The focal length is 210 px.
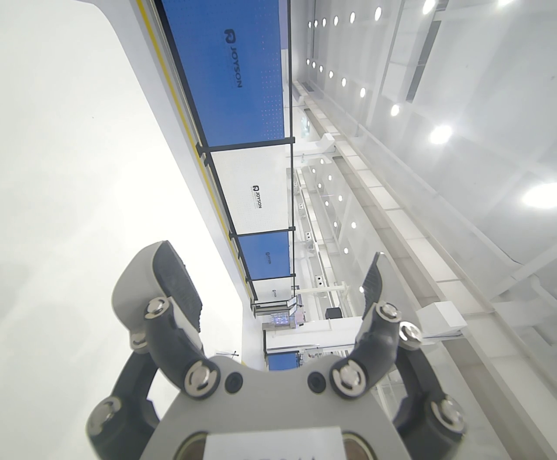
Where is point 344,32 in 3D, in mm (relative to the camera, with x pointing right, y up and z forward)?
(1535, 4722, 4276)

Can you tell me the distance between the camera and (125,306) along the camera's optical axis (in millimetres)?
78

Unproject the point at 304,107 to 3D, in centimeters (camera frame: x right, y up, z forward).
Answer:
(91.8, 430.1, 618.8)

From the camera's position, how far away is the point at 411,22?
2727 mm

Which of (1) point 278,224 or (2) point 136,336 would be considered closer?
(2) point 136,336

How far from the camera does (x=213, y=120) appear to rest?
77.16 inches

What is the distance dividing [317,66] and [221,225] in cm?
617.3

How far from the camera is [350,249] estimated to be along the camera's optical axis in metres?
4.990

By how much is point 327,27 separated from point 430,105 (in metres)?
4.097

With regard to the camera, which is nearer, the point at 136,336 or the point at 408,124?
the point at 136,336

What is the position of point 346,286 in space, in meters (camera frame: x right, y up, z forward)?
(1.694, -1.036, 4.708)

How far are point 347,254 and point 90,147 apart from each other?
527.2 cm

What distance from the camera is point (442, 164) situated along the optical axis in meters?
2.830

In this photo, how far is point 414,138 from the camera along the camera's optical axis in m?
3.190

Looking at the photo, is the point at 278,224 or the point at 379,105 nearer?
the point at 278,224

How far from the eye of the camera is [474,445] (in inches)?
85.77

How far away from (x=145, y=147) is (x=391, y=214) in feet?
13.403

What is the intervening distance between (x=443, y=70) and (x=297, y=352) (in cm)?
497.8

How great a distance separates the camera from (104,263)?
0.235 meters

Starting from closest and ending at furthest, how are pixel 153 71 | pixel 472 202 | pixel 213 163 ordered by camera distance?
pixel 153 71 → pixel 213 163 → pixel 472 202

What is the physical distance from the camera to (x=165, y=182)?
397mm

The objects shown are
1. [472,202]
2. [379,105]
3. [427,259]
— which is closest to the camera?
[472,202]

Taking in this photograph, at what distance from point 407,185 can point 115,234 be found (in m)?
4.286
